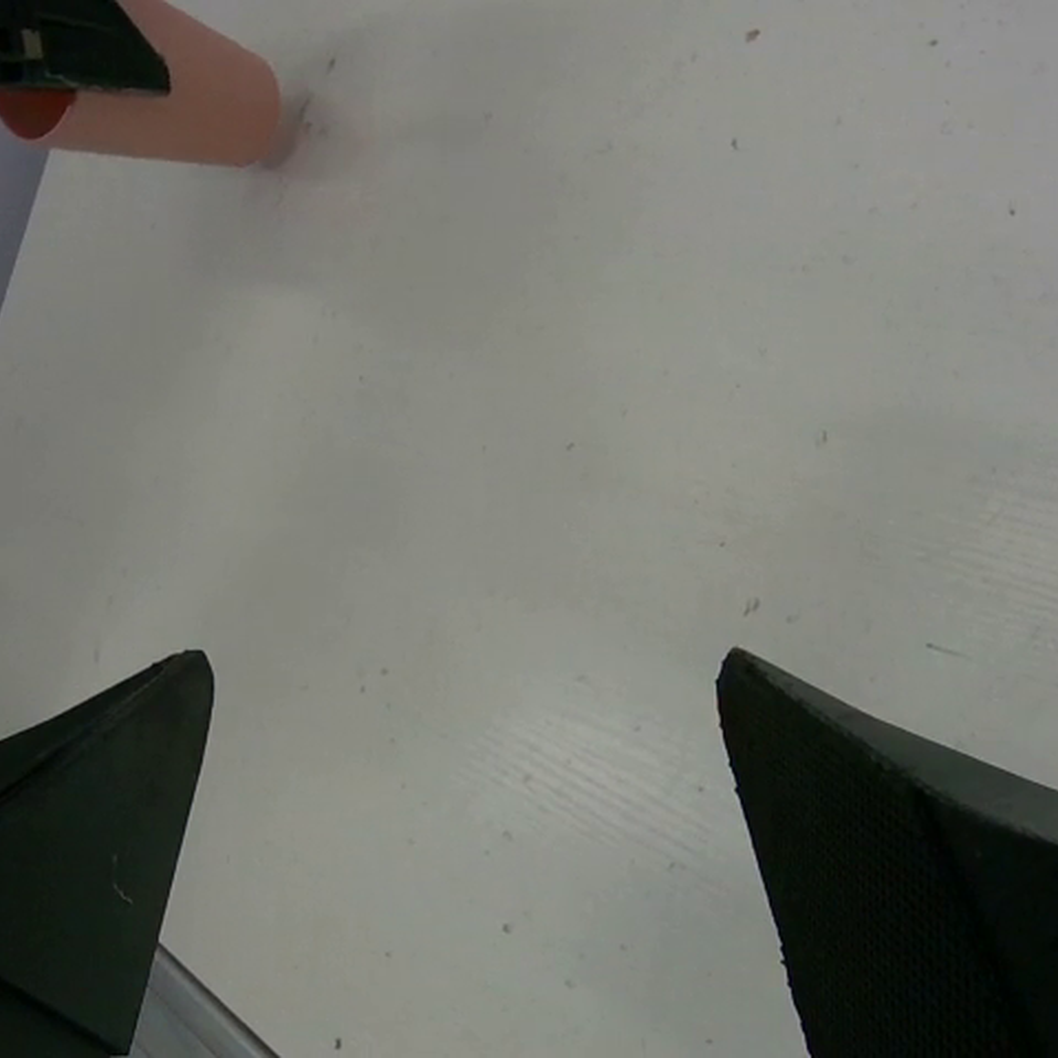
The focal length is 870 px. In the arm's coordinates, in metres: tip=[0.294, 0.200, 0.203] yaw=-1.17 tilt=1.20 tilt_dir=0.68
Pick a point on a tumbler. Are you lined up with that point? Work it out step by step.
Tumbler: at (175, 100)
Spot straight below the gripper: (781, 696)
Gap right in the image ≈ -0.238 m
Gap up in the image ≈ 0.291 m
Image right, in the arm's axes = (cos(yaw), sin(yaw)) = (cos(-1.17), sin(-1.17)) = (0.390, -0.921)
Image up, in the arm's axes = (-sin(yaw), cos(yaw)) = (0.921, 0.390)
Move = gap right · image right + gap up · image up = -0.238 · (0.390, -0.921) + 0.291 · (0.921, 0.390) = (0.175, 0.333) m
Goal = tip + move = (0.294, 0.200) + (0.175, 0.333) = (0.469, 0.533) m
Distance to move = √(0.175² + 0.333²) = 0.376 m
Lined up (within 0.02 m)? 0.376 ≥ 0.02, so no
